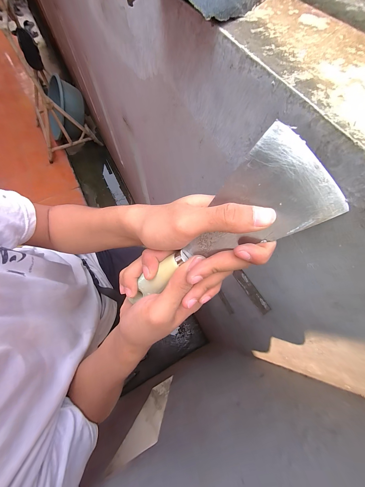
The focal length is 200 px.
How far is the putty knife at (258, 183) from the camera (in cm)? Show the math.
Edge pixels: (136, 294), (348, 204)
Real span across the line of sight ≈ 19.3 cm
Apparent span = √((348 − 136)² + (294 − 204)²) = 230 px
Depth = focal length × real span ÷ apparent span = 200 × 19.3 ÷ 230 = 16.8 cm
